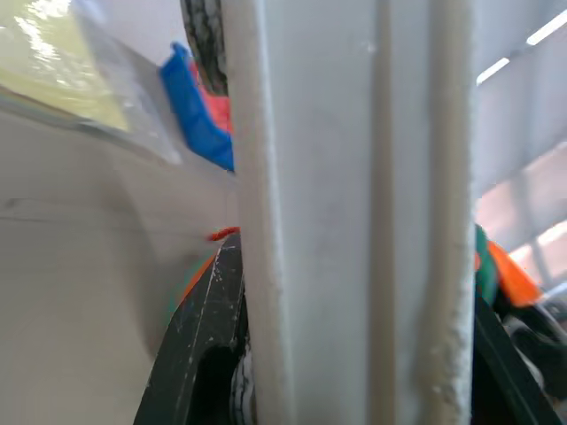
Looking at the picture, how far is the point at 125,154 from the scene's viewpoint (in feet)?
1.398

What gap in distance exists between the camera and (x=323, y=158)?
0.058 m

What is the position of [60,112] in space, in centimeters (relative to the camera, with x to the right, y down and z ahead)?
(-24.1, -11.0, 37.3)

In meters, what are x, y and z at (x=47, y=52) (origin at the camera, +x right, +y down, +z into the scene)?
(-0.285, -0.196, 0.416)

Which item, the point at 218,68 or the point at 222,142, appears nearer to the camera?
the point at 218,68

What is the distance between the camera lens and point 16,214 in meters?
0.256

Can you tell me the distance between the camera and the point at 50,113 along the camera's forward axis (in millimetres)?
364

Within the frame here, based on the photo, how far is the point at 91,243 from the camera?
297 mm

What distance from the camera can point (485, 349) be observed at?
6.6 cm

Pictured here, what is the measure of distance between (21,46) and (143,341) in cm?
35.8

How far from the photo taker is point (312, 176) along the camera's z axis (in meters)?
0.058

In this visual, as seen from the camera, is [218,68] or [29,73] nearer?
[218,68]

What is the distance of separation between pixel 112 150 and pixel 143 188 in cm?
5.7

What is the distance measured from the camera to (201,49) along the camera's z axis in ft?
0.210

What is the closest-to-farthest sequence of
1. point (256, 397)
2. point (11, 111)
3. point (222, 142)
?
point (256, 397), point (11, 111), point (222, 142)

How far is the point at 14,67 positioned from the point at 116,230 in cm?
20.3
